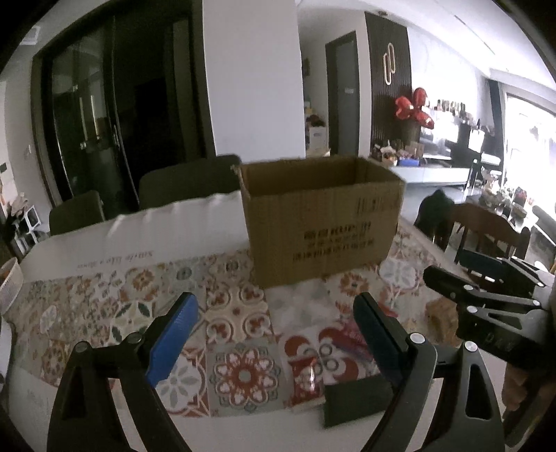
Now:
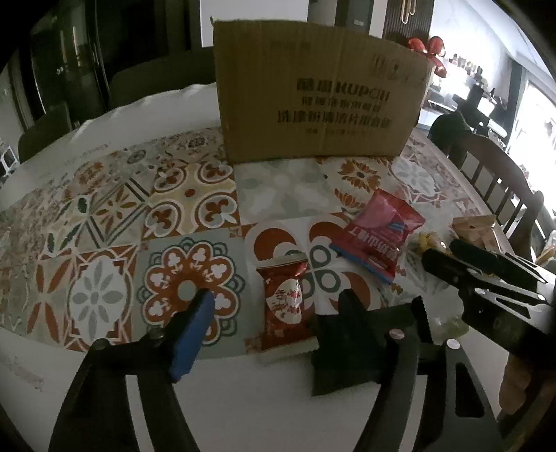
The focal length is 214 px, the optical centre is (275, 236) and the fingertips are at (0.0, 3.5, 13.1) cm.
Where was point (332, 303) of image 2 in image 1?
[334, 377]
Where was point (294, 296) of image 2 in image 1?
[310, 375]
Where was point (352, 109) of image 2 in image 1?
[344, 241]
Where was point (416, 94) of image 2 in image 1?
[392, 213]
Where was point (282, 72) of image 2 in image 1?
[293, 230]
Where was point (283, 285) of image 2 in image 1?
[303, 370]
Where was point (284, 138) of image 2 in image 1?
[298, 270]
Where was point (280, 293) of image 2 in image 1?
[302, 375]
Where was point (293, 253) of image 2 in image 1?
[308, 351]
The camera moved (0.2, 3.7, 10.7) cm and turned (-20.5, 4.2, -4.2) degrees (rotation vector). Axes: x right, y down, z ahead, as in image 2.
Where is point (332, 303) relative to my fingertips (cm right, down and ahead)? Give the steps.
Match in image 1: (334, 377)
Lens distortion: too large to triangulate
Depth by eye ≈ 13.9 cm
Right of the camera ≈ 3.9 cm
Down from the camera ≈ 4.6 cm
From the fingertips = (right, down, depth) − fingertips = (3.9, 4.6, 13.9) − (0.0, 3.5, 13.1) = (3.9, 1.1, 0.8) cm
Between the fingers? maybe
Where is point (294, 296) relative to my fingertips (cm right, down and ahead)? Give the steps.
Match in image 1: (310, 375)
Lens distortion: too large to triangulate
Depth by eye ≈ 12.0 cm
Right of the camera = (x − centre x) × depth ÷ focal length = (294 − 275) × 12.0 ÷ 214 = 1.1 cm
Down from the camera = (y − centre y) × depth ÷ focal length = (296 − 236) × 12.0 ÷ 214 = 3.4 cm
From the fingertips = (right, down, depth) − fingertips = (1.1, 3.4, 12.0) − (0.0, 3.5, 13.1) = (1.1, -0.1, -1.1) cm
Between the fingers? yes
